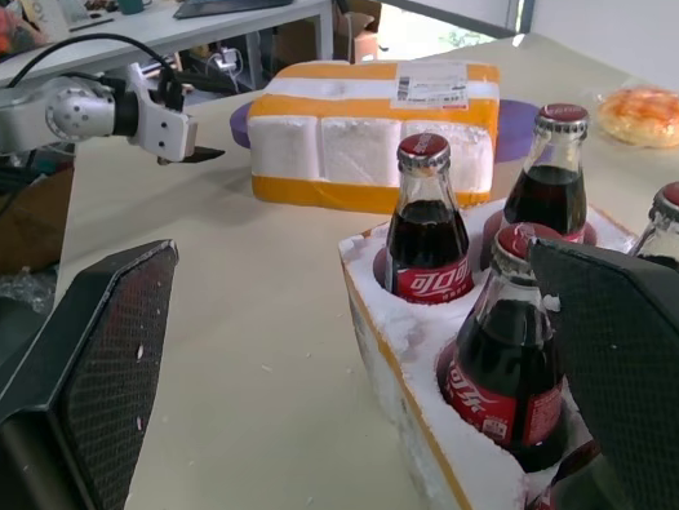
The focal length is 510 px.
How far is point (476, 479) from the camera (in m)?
0.211
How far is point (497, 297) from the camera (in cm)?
21.5
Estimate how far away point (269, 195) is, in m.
0.561
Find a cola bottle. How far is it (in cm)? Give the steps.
Pixel: (427, 264)
Edge pixels: (429, 133), (429, 304)
Size in pixels = 304 − 133 = 171 px
Physical size ≈ 10.0 cm
Depth = focal length × physical size / size in pixels = 510 × 10.0 / 171 = 29.8 cm
